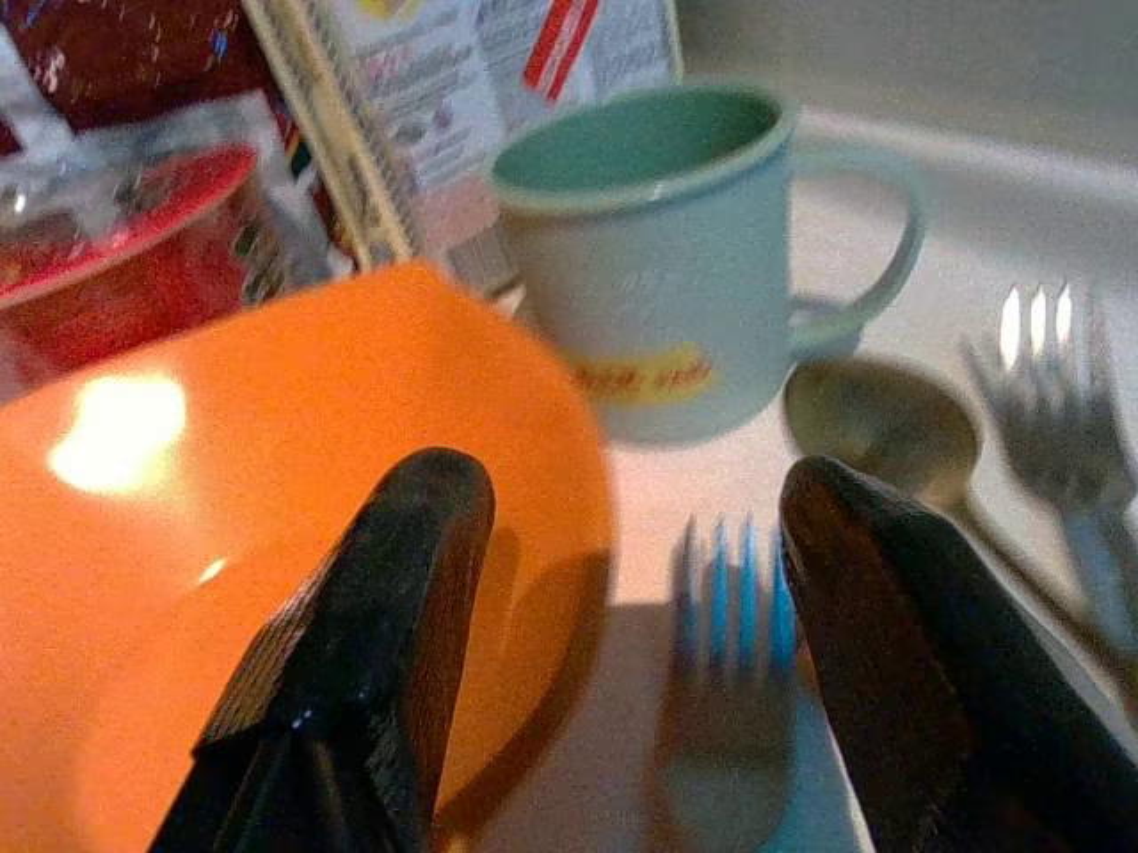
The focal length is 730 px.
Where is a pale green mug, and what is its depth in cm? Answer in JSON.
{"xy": [658, 265], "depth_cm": 17.1}
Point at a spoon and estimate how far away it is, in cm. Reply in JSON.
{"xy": [882, 418], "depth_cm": 19.3}
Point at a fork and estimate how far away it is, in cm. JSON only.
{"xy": [729, 587], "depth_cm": 16.6}
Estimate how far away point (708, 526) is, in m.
0.183
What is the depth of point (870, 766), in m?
0.077
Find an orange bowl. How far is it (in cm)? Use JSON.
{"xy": [267, 534], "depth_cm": 20.2}
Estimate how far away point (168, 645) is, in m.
0.182
